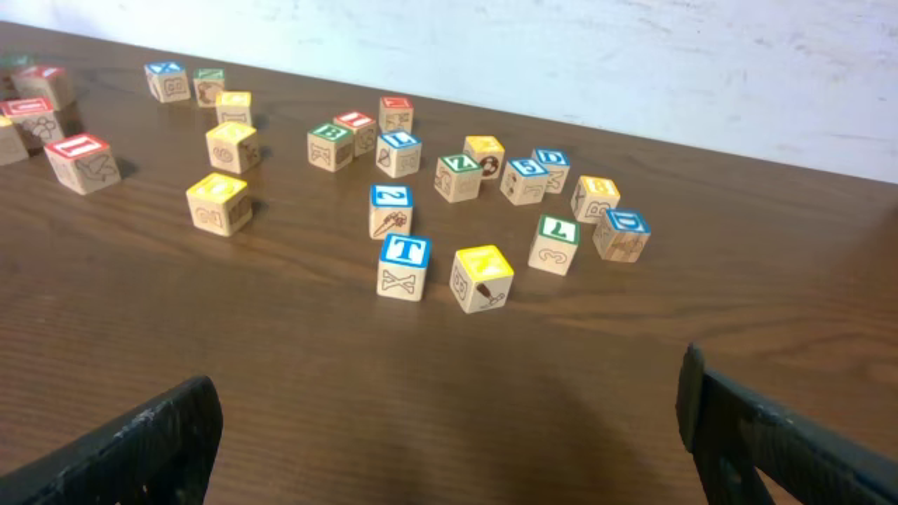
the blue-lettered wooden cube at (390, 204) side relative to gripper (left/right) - Left.
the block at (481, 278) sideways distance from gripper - Right by 2.2cm.
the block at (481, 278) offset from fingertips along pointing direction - 17.6cm.
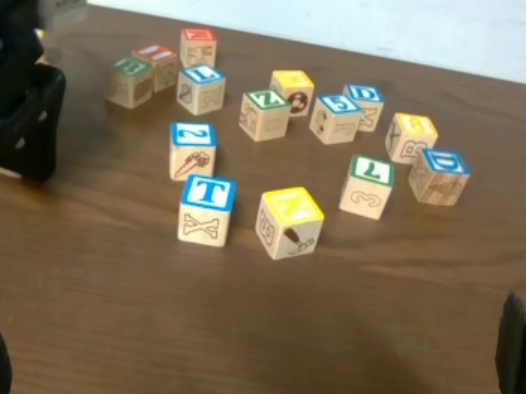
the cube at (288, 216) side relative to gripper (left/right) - Right.
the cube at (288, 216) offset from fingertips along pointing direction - 18.1cm.
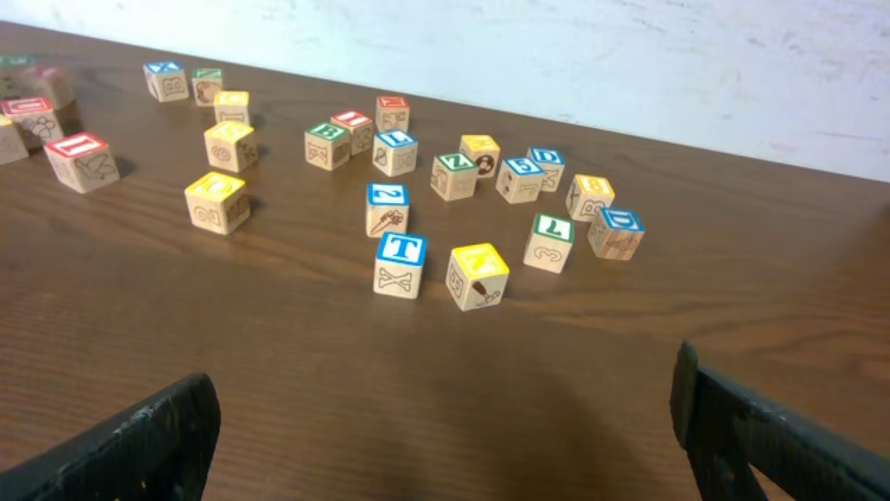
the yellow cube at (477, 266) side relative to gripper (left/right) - Right.
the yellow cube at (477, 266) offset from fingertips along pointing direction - 18.4cm.
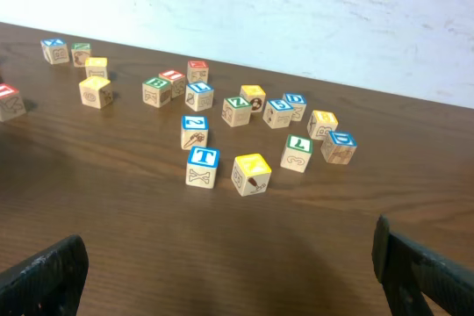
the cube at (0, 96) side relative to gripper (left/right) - Left.
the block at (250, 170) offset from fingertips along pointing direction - 18.1cm.
